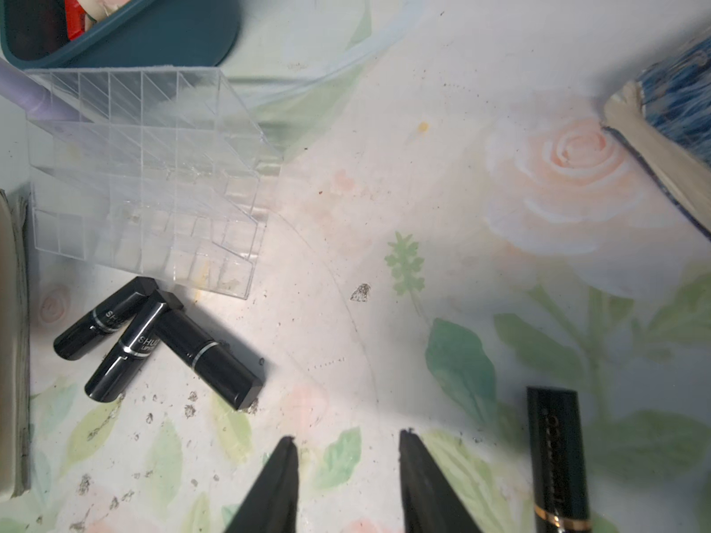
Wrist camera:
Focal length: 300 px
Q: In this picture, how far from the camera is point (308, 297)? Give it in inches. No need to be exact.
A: Approximately 7 in.
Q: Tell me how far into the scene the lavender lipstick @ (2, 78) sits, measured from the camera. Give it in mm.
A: Approximately 148 mm.
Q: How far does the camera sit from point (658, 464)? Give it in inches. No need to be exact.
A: Approximately 5 in.
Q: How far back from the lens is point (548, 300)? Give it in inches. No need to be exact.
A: Approximately 6 in.
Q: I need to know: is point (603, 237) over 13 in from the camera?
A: No.
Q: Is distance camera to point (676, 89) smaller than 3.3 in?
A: No.
